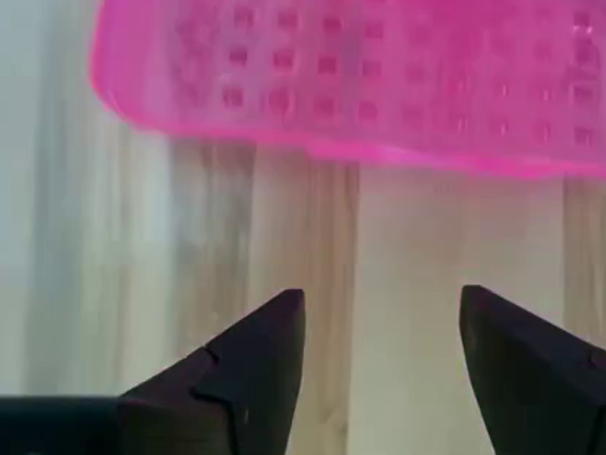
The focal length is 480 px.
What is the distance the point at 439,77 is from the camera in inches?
7.66

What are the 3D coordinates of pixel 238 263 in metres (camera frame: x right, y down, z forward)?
(-0.026, 0.015, 0.199)

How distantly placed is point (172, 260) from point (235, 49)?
90 mm

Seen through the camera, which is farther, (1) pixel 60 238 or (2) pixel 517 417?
(1) pixel 60 238

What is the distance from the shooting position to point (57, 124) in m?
0.202

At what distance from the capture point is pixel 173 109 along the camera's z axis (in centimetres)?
19.9

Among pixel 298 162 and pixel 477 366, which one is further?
pixel 298 162

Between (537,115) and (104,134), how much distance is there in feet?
0.592

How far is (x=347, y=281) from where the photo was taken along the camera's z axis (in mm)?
198

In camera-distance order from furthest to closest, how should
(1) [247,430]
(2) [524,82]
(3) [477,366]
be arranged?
(2) [524,82] > (3) [477,366] > (1) [247,430]

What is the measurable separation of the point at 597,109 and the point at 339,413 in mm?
170

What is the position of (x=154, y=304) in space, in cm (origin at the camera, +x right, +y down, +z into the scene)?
(-6.0, 3.2, 20.0)

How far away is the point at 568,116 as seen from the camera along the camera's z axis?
19.3 centimetres

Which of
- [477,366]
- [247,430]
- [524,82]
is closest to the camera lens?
[247,430]

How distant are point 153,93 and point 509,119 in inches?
5.84

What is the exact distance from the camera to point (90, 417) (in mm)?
37

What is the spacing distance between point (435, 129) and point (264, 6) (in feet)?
0.284

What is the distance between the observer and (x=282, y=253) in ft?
0.652

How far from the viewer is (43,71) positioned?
20.2 cm

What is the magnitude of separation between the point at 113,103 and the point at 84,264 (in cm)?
6.7

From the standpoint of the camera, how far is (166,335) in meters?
0.199

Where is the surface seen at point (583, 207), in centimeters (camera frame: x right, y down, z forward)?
(12.1, -0.9, 19.6)

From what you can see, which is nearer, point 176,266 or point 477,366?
point 477,366
